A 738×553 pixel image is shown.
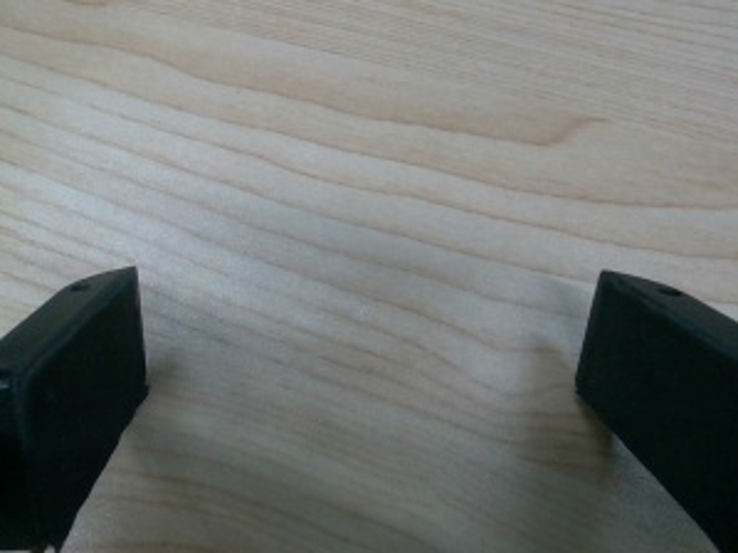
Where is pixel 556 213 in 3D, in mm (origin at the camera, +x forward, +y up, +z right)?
(123, 14, 41)

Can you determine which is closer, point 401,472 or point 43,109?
point 401,472

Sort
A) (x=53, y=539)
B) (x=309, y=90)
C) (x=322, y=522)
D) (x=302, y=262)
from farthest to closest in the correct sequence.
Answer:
(x=309, y=90) > (x=302, y=262) > (x=322, y=522) > (x=53, y=539)

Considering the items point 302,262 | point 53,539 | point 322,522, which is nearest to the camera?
point 53,539

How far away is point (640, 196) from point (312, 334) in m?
0.08

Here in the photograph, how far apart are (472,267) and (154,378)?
0.07 meters

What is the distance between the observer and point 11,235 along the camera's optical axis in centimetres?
10.8

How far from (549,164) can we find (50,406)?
4.46 inches

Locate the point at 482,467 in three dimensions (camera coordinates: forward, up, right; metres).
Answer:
(0.096, -0.033, 0.019)

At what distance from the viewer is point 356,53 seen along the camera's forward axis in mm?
141

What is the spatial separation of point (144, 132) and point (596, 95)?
11.2 cm

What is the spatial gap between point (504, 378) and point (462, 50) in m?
0.09

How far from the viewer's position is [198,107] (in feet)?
0.42

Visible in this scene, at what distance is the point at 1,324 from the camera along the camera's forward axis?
0.10 meters

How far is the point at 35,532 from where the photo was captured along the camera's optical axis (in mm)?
58

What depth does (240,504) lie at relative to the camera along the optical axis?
89 millimetres

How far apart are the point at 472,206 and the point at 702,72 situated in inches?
3.03

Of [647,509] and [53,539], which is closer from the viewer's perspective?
[53,539]

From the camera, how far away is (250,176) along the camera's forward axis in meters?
0.12

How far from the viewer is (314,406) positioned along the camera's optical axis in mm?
98

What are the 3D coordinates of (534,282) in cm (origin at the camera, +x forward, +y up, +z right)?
(11.5, -0.1, 3.3)

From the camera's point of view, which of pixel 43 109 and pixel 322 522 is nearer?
pixel 322 522

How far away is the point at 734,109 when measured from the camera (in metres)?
0.14
